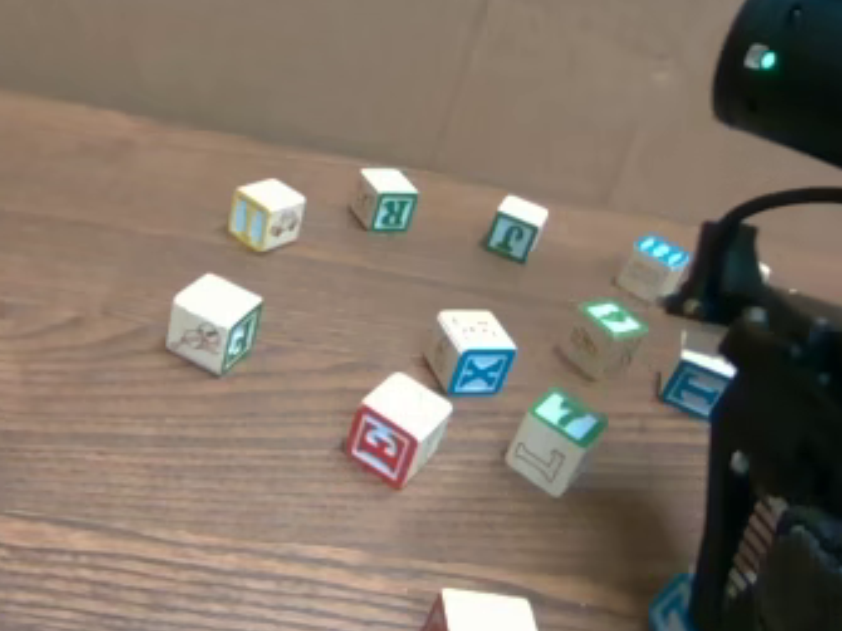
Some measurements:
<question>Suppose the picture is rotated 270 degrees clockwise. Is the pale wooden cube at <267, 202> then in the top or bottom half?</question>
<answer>bottom</answer>
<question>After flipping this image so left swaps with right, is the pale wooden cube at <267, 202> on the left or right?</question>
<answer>right</answer>
